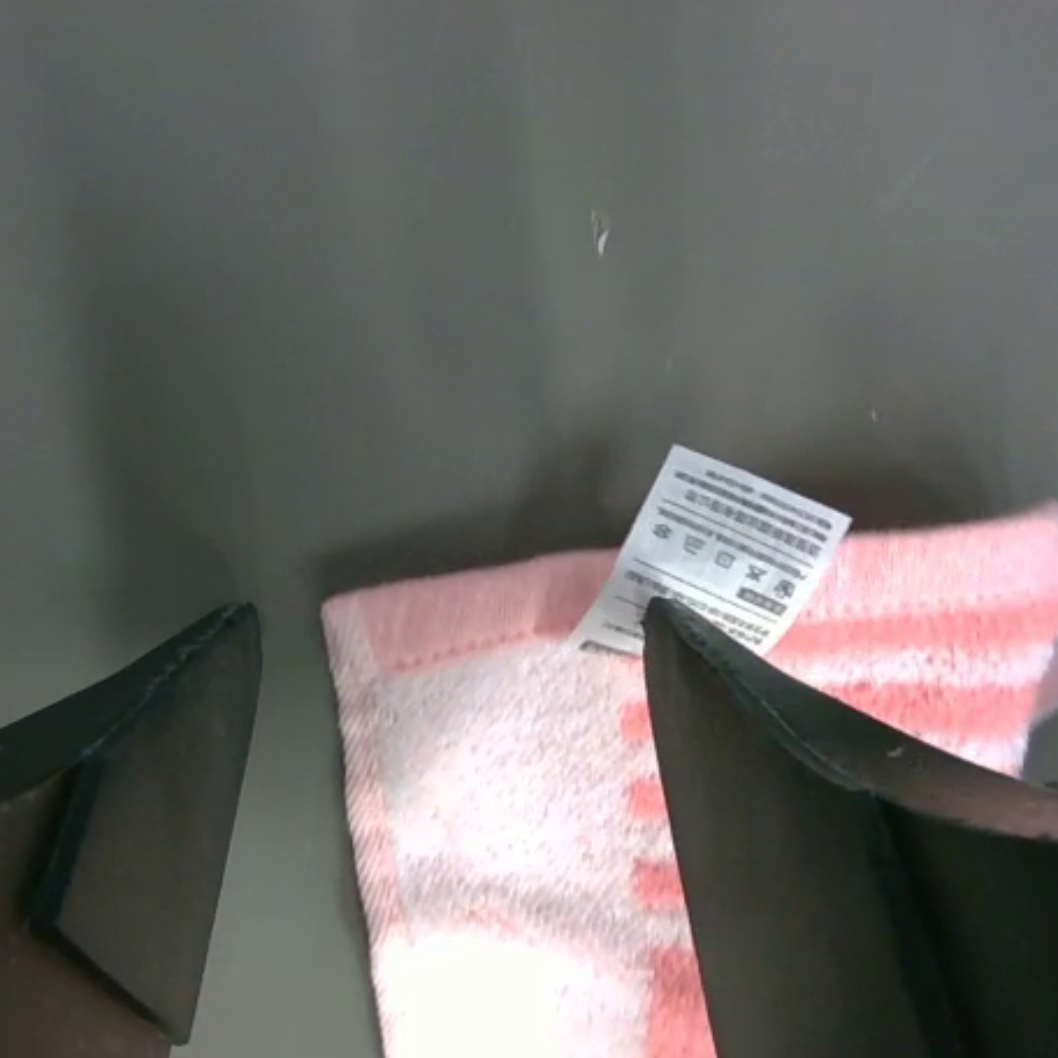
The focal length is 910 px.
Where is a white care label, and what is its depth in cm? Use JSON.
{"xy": [732, 546], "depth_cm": 15.7}
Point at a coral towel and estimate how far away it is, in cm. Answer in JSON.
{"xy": [504, 794], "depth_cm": 17.0}
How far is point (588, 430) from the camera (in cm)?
16.4
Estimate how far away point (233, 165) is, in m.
0.132
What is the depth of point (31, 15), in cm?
11.9
